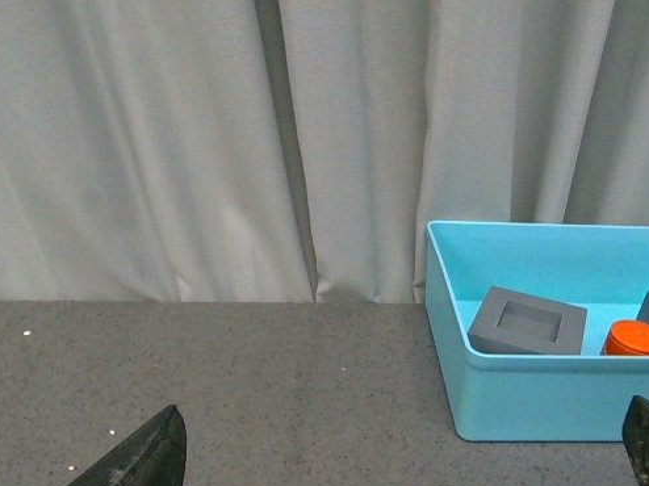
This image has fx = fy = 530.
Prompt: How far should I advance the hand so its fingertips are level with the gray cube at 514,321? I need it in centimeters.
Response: 33.0 cm

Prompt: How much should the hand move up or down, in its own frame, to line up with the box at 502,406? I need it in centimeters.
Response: Down 20.1 cm

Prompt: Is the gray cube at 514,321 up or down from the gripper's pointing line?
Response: Down

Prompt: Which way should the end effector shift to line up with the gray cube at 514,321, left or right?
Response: Right

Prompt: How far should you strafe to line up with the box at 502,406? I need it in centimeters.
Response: Right 11.3 cm

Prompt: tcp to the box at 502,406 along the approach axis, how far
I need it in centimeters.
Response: 24.9 cm

